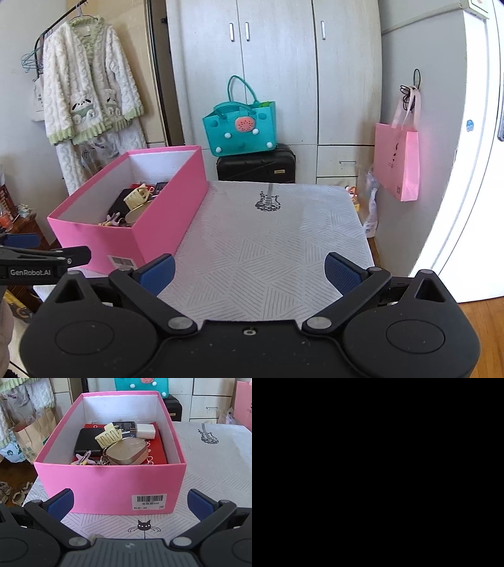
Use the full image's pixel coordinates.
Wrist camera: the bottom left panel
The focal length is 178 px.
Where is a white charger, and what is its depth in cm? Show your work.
Location: (145, 431)
Edge pixels: (136, 431), (156, 432)
Size in the image = sqrt((156 - 136)^2 + (432 - 431)^2) = 20 px
Physical size ≈ 4.3 cm
Depth = focal length * physical size / size in the image = 178 * 4.3 / 20 = 38.3 cm
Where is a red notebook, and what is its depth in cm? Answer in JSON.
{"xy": [157, 447], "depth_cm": 38.3}
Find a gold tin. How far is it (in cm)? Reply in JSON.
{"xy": [127, 452], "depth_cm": 33.9}
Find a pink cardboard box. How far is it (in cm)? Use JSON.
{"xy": [109, 487], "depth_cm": 23.5}
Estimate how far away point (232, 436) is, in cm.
46.6
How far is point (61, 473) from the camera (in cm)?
22.6
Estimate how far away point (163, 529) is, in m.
0.255
